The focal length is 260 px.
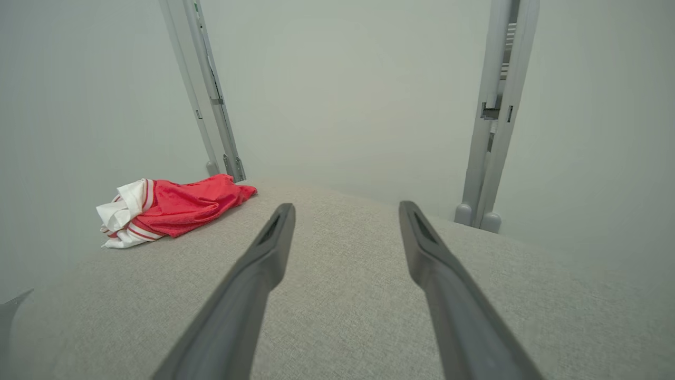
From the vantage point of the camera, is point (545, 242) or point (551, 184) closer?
point (551, 184)

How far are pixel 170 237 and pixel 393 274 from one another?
38.0cm

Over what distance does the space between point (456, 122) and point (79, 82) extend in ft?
3.53

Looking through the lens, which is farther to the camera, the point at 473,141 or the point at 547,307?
the point at 473,141

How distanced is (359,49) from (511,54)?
352 millimetres

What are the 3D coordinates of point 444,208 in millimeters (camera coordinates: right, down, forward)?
(298, 55, 729)

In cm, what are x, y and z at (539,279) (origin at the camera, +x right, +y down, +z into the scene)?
(23.6, 10.6, 30.0)

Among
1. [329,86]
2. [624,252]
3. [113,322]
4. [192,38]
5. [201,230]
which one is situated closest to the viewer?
[113,322]

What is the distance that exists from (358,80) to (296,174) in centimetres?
45.3

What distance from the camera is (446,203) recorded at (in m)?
0.72

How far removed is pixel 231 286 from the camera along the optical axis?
0.232 ft

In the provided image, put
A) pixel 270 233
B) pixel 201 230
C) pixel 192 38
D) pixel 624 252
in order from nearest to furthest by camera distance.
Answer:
pixel 270 233
pixel 201 230
pixel 624 252
pixel 192 38

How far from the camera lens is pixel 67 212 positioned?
79.7 cm

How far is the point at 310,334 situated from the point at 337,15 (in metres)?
0.73

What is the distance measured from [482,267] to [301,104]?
28.88 inches

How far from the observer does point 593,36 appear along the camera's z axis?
0.42 metres

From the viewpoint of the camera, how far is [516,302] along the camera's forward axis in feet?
0.89

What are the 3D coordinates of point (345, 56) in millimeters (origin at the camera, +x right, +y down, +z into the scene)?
(21, -365, 715)

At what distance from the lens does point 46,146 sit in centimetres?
72.1

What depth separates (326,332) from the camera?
0.854ft

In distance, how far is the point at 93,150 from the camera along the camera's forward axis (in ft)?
2.67

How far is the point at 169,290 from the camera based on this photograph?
13.18 inches
